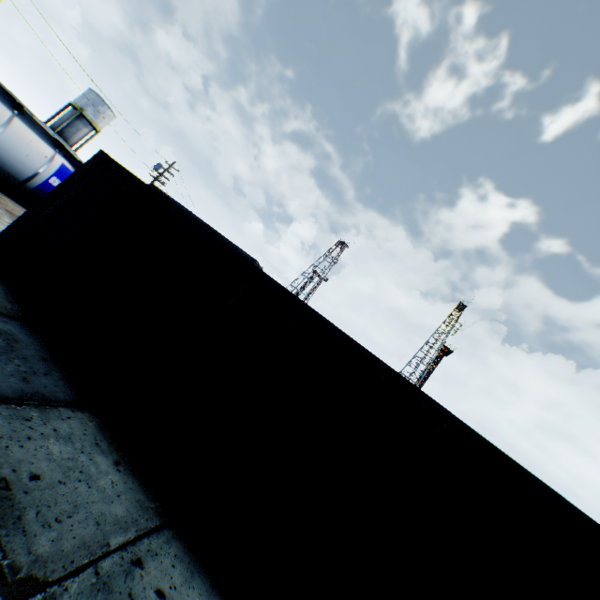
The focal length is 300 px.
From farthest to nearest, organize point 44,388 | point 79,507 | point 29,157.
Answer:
1. point 29,157
2. point 44,388
3. point 79,507

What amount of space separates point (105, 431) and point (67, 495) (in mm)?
1252

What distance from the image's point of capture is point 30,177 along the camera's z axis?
1167cm

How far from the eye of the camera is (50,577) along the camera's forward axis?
83.0 inches

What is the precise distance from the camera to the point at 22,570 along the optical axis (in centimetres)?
203

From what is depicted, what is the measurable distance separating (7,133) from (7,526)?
1380cm

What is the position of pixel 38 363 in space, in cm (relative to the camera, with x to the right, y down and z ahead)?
(-358, 87, 411)

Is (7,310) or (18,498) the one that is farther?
(7,310)

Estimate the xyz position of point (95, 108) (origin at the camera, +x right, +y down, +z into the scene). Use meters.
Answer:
(-27.36, -25.60, 40.06)

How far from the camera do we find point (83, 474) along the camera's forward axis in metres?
3.08

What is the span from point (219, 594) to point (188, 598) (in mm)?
444

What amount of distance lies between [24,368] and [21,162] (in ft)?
38.6

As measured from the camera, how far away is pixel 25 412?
321 cm

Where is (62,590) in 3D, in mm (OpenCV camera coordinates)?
(-1666, 2034, 2104)

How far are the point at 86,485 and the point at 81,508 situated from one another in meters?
0.30

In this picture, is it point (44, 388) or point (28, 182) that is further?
point (28, 182)

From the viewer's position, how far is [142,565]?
2.71 m

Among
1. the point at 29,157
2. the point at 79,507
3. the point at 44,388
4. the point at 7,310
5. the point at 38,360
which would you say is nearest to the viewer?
the point at 79,507

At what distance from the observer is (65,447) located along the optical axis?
3.20 meters

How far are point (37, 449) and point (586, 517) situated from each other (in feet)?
17.8

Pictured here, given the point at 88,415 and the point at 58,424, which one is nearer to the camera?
the point at 58,424

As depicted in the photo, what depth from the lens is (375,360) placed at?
12.6 ft

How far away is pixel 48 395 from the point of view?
12.2ft
